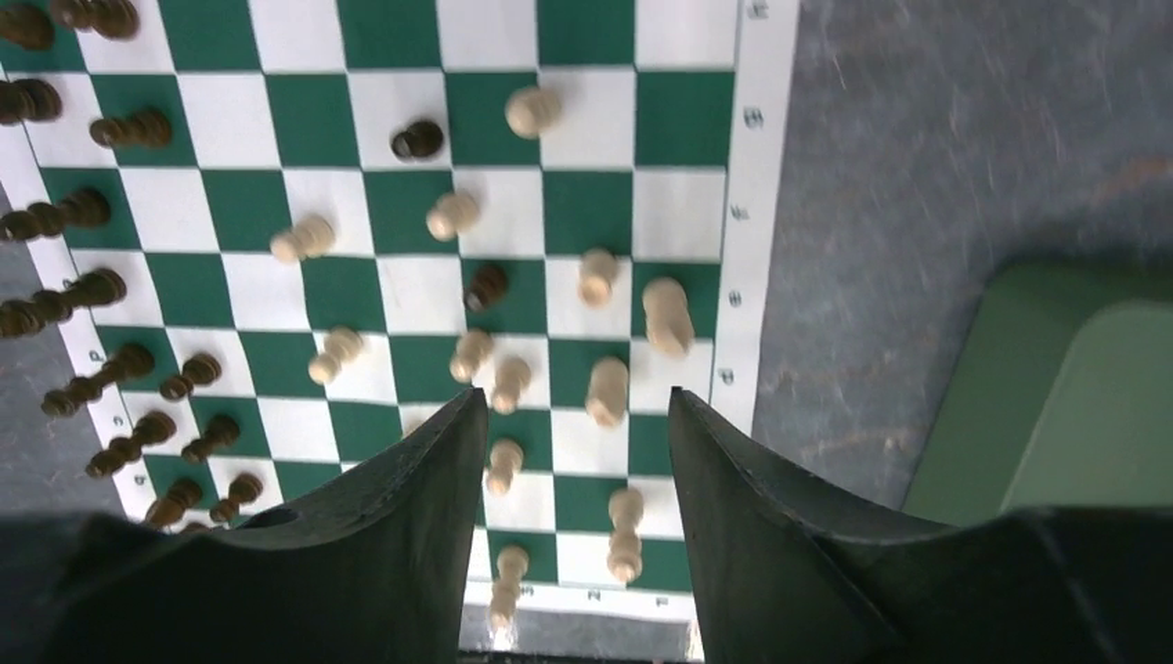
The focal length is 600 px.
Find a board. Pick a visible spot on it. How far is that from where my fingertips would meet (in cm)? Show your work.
Where the fingertips would meet: pixel (575, 404), depth ~ 14.9 cm
Board: pixel (401, 298), depth ~ 26.7 cm
Ahead = object depth - fingertip depth = 26.7 - 14.9 = 11.8 cm
Right of the fingertips ~ -7.9 cm
Down from the fingertips ~ -3.3 cm
Distance = sqrt(ahead**2 + right**2 + down**2) = sqrt(11.8**2 + (-7.9)**2 + (-3.3)**2) = 14.6 cm
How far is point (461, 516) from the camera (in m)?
0.115
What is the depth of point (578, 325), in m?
0.265
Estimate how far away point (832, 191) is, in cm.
23.6
